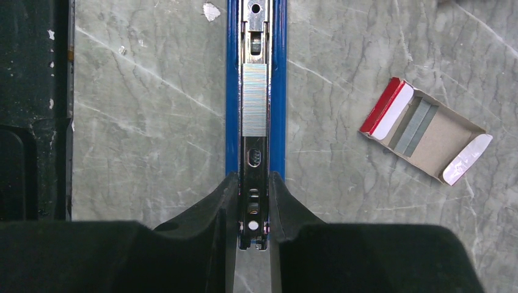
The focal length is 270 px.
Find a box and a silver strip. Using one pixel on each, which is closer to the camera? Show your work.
Box: at (437, 140), depth ~ 16.9 cm
Silver strip: at (254, 97), depth ~ 12.7 cm
Compare the depths: 12.7 < 16.9
Closer: silver strip
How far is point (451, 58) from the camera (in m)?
0.160
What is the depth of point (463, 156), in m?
0.165
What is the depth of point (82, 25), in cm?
14.5
